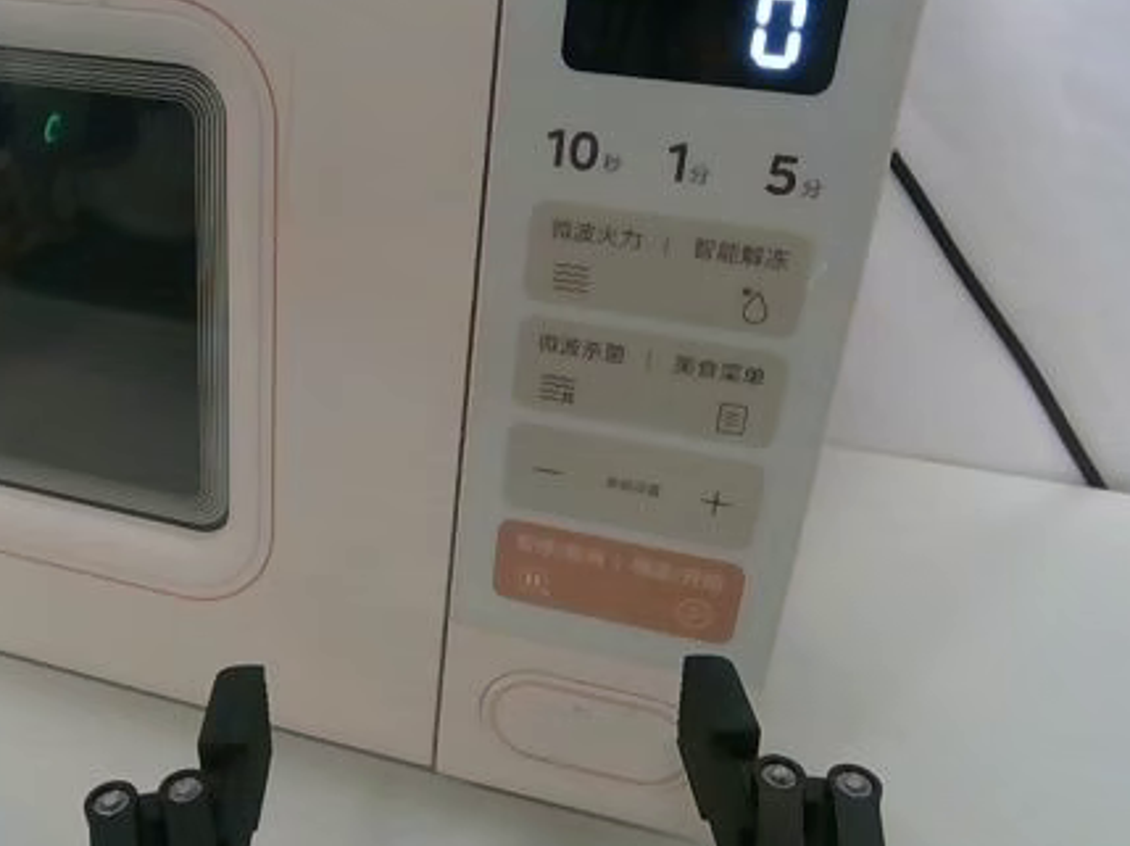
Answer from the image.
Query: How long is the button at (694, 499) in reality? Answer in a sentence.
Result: The estimate for the length of the button at (694, 499) is 5.9 centimeters.
